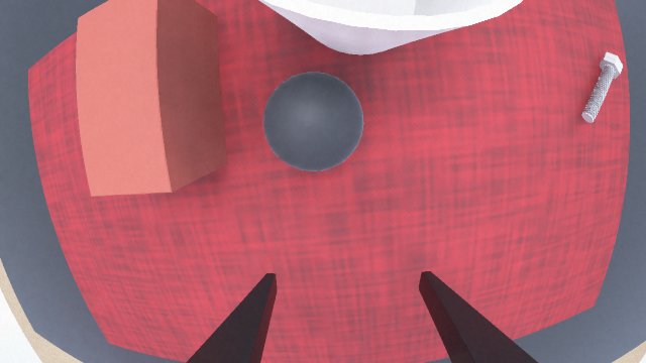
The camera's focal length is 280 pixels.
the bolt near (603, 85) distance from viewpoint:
4.2 inches.
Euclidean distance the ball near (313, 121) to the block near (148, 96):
2.4 inches.
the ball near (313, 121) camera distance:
3.8 inches.
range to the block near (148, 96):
3.3 inches.
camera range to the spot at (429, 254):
6.0 inches.
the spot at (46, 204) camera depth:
6.7 inches.
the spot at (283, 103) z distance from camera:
3.9 inches.
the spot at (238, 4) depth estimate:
4.9 inches.
